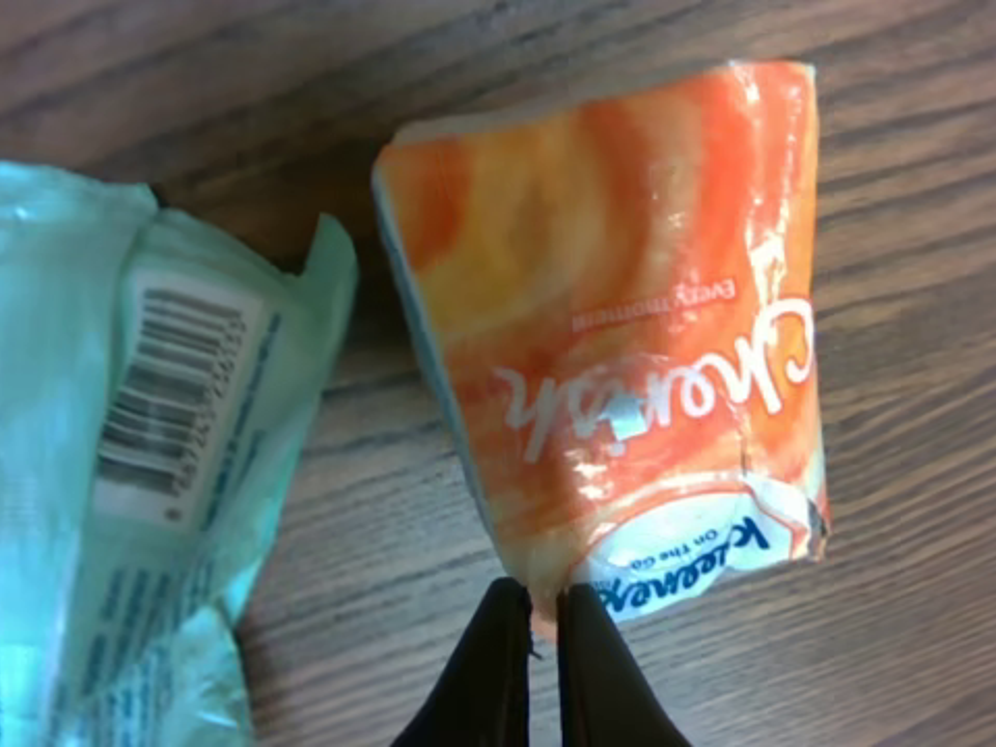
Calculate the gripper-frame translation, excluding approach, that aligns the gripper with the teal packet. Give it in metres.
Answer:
0.052 metres left; 0.040 metres up
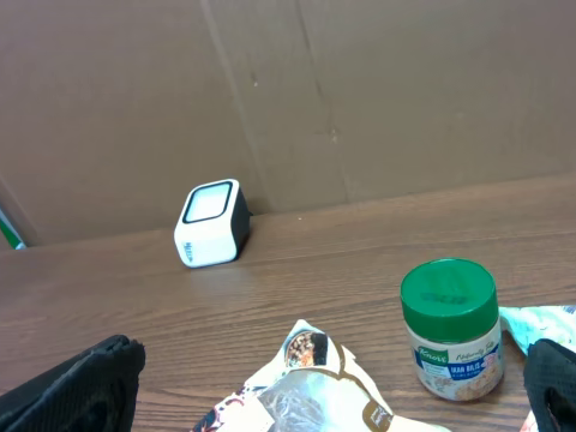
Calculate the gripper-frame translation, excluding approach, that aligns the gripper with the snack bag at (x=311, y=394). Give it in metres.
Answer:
0.023 metres left; 0.166 metres down
